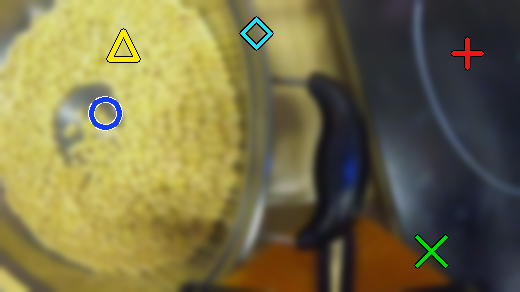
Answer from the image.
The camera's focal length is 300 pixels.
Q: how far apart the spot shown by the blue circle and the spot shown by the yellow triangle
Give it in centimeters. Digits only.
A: 5.3
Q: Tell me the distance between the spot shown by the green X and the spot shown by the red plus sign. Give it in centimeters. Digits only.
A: 12.1
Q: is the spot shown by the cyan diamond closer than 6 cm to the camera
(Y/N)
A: N
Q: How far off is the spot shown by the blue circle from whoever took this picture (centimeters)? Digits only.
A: 18.2
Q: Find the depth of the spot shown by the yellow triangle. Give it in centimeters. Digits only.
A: 18.0
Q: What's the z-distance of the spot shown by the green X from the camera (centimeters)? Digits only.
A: 12.2
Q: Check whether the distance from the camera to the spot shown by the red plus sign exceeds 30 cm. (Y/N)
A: N
